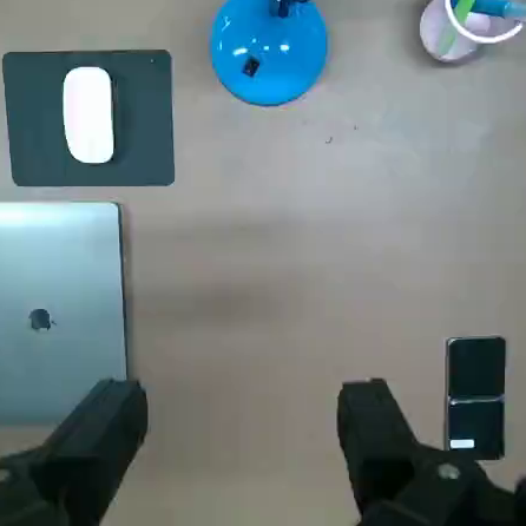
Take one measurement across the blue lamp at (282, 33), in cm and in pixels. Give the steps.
Actual size ≈ 13.3 cm
Edge pixels: (211, 33), (326, 33)
Size in pixels = 326 - 211 = 115 px
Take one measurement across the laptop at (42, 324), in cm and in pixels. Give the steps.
Actual size ≈ 29.8 cm
Edge pixels: (37, 203), (47, 423)
Size in pixels = √((47 - 37)² + (423 - 203)²) = 220 px
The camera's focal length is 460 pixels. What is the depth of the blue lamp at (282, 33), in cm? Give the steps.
Depth = focal length × actual size / size in pixels = 460 × 13.3 / 115 = 53.2 cm
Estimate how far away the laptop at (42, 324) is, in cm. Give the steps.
Depth = focal length × actual size / size in pixels = 460 × 29.8 / 220 = 62.3 cm
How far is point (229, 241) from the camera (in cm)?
57.2
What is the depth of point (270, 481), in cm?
61.4
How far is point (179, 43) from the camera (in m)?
0.542
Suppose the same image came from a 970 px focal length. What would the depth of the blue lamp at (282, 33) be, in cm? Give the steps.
Depth = focal length × actual size / size in pixels = 970 × 13.3 / 115 = 112.2 cm
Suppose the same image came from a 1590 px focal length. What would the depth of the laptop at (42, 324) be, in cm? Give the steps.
Depth = focal length × actual size / size in pixels = 1590 × 29.8 / 220 = 215.4 cm
